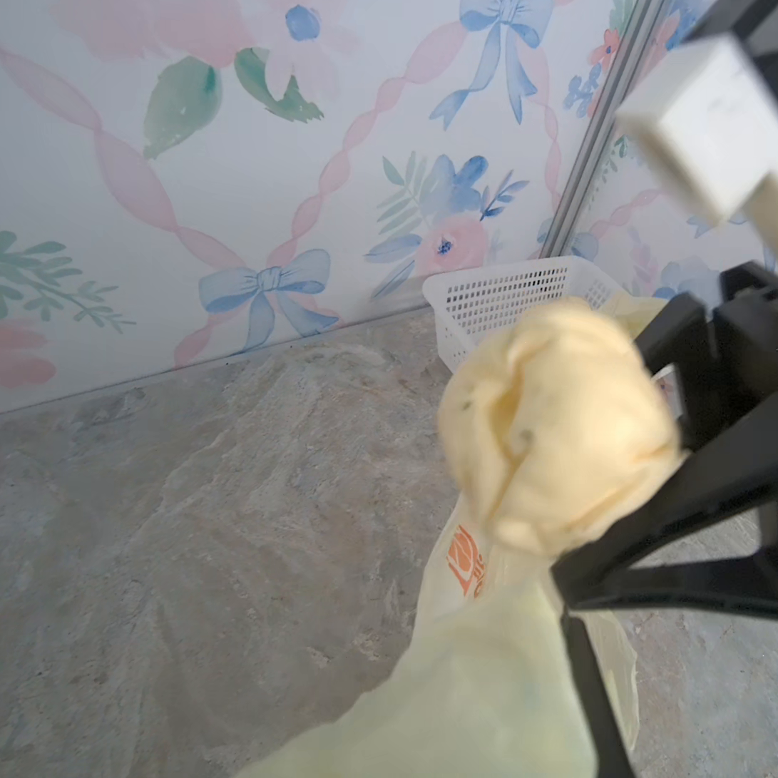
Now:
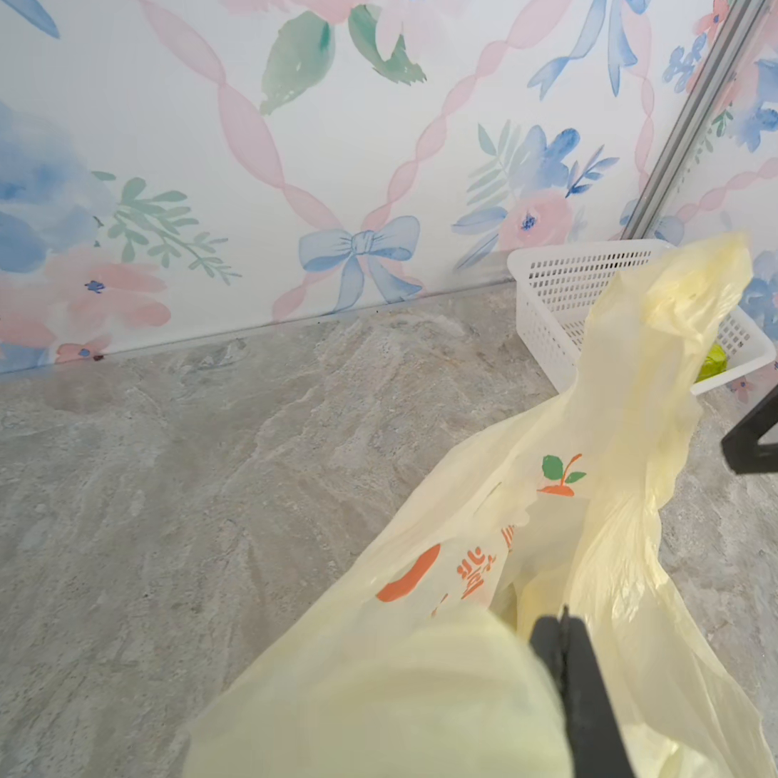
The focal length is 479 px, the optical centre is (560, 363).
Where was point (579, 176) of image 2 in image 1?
[491, 200]
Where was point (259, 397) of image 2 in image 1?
[163, 448]
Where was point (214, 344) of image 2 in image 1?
[108, 397]
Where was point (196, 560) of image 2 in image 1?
[97, 628]
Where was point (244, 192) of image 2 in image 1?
[132, 237]
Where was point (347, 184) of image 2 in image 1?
[247, 222]
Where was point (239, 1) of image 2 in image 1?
[111, 49]
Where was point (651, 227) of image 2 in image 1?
[567, 244]
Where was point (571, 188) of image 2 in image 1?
[484, 212]
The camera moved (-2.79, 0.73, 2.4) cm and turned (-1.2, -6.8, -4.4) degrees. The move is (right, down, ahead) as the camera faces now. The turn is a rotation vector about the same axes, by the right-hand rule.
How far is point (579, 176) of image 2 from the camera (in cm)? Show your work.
Same point in image 1: (491, 200)
Lens distortion: small, but non-square pixels can throw off triangulation
Estimated depth ~ 72.4 cm
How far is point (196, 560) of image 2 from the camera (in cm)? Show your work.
Same point in image 1: (97, 628)
Lens distortion: small, but non-square pixels can throw off triangulation
Estimated depth ~ 36.8 cm
